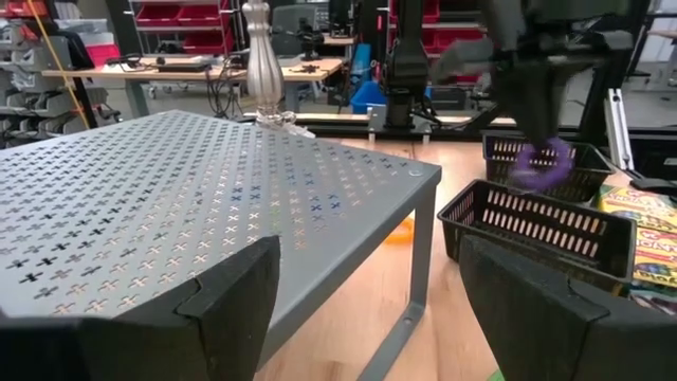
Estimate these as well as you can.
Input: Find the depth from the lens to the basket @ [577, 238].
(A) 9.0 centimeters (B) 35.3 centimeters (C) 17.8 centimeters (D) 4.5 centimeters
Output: B
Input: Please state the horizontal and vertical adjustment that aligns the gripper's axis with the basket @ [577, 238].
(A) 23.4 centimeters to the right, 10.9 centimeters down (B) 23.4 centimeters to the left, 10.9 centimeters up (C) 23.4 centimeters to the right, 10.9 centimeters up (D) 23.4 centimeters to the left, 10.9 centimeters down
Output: A
